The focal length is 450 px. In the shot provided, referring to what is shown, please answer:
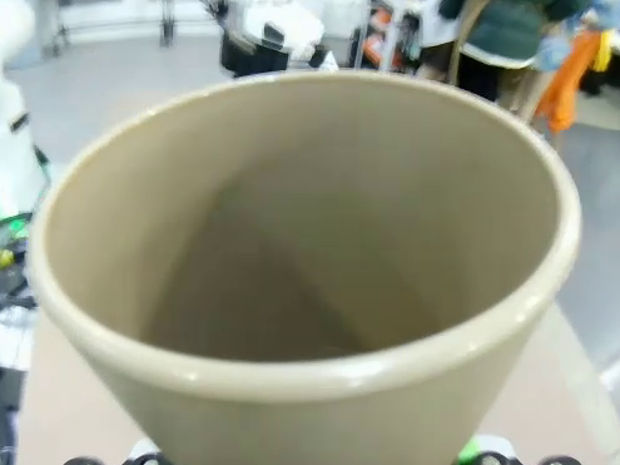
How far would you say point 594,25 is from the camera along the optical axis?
1.70 meters

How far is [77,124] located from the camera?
2.36m

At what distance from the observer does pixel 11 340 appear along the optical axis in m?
0.56

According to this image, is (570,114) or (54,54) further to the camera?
(54,54)

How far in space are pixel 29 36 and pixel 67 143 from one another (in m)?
1.78

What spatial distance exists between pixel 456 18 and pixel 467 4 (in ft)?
0.47

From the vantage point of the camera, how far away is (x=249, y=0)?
0.46 m

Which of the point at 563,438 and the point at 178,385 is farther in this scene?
the point at 563,438

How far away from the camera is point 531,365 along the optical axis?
47.2 cm

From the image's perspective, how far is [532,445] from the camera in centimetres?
39.5

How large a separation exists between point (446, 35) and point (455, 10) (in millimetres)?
188

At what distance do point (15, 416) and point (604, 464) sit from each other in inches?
28.24

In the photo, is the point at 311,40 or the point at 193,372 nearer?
the point at 193,372

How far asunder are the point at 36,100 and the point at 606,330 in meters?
3.52

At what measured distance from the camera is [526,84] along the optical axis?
6.600 feet

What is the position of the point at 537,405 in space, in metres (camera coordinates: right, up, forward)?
(0.251, -0.187, 0.431)

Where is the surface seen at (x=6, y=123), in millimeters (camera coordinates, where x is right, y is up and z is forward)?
(-515, 195, 641)

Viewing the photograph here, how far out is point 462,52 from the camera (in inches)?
69.17

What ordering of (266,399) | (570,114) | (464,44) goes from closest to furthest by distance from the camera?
(266,399) → (464,44) → (570,114)

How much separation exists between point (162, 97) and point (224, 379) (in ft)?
3.00

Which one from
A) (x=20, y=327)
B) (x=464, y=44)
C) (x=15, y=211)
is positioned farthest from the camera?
(x=464, y=44)

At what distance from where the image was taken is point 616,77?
431.3 cm

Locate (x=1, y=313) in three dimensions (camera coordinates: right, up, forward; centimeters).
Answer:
(-48.1, -11.8, 58.7)
